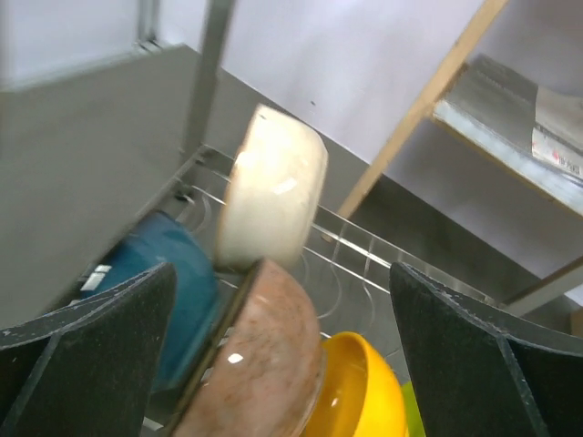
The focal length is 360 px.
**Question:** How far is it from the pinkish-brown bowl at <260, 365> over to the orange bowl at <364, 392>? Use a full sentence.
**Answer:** The segment joining the pinkish-brown bowl at <260, 365> and the orange bowl at <364, 392> has a length of 3.0 inches.

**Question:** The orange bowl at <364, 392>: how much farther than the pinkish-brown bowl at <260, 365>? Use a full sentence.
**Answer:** How much farther the orange bowl at <364, 392> is than the pinkish-brown bowl at <260, 365> from the camera: 1.5 inches.

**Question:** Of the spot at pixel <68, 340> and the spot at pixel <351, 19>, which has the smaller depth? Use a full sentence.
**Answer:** Between the spot at pixel <68, 340> and the spot at pixel <351, 19>, the one that comes first in depth is the spot at pixel <68, 340>.

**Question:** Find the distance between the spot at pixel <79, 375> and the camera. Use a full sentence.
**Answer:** The camera depth at the spot at pixel <79, 375> is 3.2 inches.

